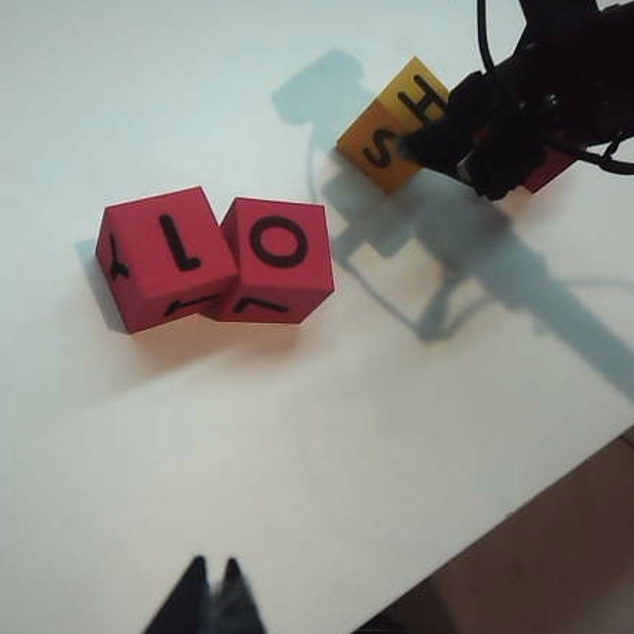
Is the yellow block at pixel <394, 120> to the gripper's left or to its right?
right
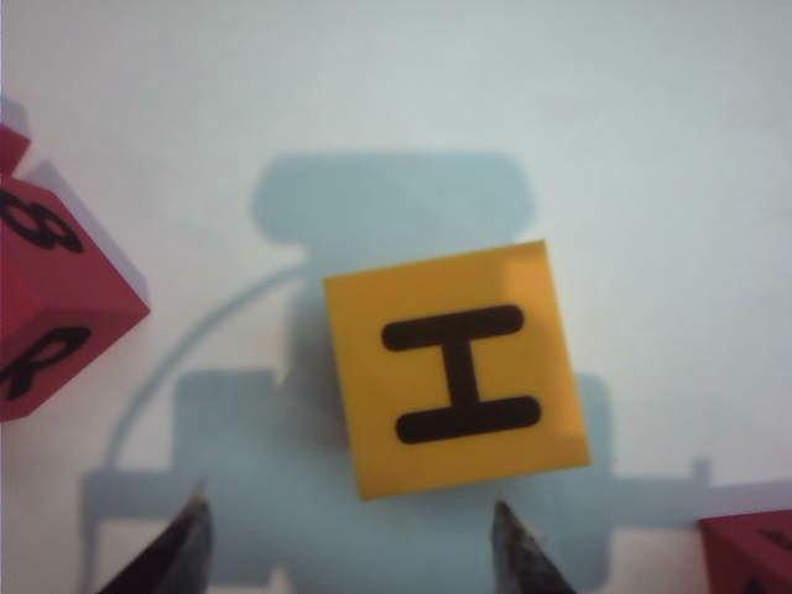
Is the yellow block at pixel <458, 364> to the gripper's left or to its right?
right
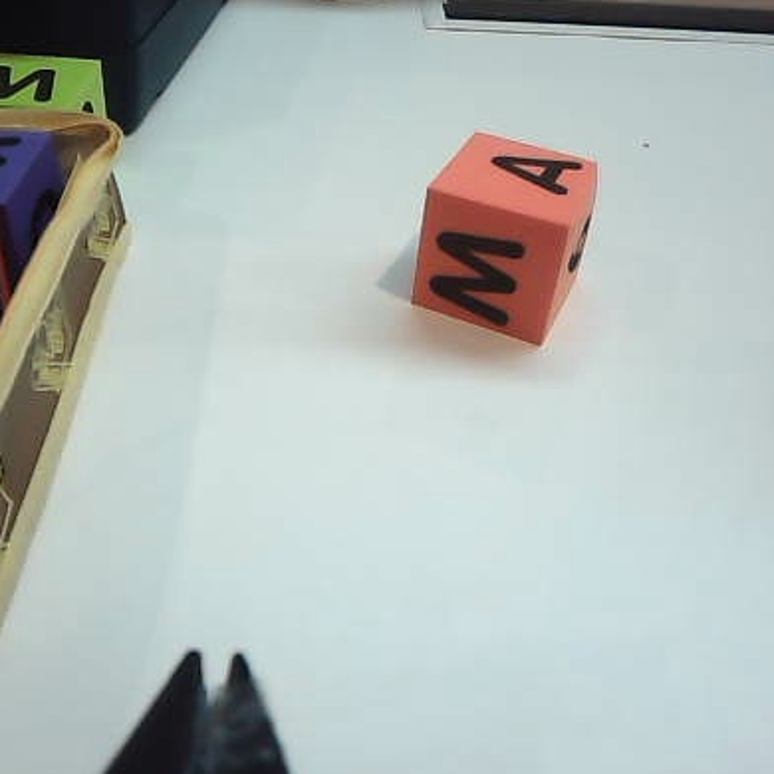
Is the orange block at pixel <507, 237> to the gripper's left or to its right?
right
